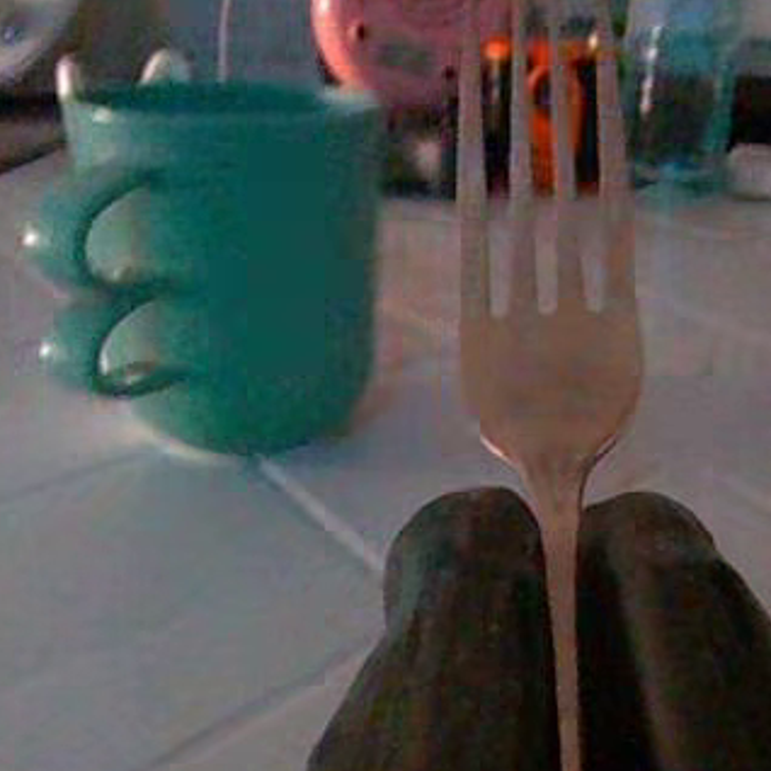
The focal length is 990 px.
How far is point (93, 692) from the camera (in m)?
0.185
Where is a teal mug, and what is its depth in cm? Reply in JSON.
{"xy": [207, 236], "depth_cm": 23.2}
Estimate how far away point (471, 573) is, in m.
0.077
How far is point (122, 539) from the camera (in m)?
0.231
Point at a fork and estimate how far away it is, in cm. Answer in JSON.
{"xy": [554, 377], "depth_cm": 11.8}
